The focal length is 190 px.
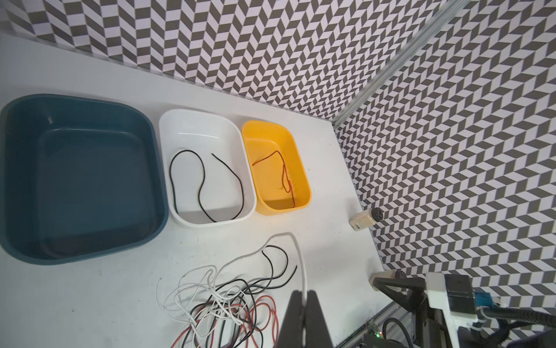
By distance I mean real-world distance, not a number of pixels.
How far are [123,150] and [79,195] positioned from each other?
105mm

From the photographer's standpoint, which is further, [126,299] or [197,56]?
[197,56]

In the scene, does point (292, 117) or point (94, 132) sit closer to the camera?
point (94, 132)

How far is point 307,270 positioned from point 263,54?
0.580m

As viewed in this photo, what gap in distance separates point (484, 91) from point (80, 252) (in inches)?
36.59

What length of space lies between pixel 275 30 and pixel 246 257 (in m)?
0.545

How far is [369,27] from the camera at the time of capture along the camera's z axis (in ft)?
1.854

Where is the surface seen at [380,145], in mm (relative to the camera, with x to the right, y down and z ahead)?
(316, -162, 747)

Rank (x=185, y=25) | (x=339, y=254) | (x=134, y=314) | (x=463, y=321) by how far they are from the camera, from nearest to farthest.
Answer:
(x=463, y=321) < (x=134, y=314) < (x=185, y=25) < (x=339, y=254)

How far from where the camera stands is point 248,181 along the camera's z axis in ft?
1.495

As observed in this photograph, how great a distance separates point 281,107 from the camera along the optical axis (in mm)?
761

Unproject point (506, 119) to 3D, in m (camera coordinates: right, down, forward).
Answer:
(0.525, -0.172, 0.491)

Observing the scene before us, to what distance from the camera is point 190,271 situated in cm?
37.3

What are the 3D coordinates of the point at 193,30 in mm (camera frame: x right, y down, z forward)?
(-250, -355, 463)

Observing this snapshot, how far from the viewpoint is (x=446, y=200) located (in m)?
0.593

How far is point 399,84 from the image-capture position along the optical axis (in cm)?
69.0

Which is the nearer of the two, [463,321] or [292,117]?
[463,321]

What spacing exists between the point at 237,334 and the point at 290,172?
39.9 centimetres

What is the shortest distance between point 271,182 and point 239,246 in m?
0.196

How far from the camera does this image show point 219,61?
0.541 meters

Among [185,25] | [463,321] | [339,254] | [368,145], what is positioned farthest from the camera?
[368,145]

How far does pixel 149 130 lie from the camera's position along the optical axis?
14.56 inches

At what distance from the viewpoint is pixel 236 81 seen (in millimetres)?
604
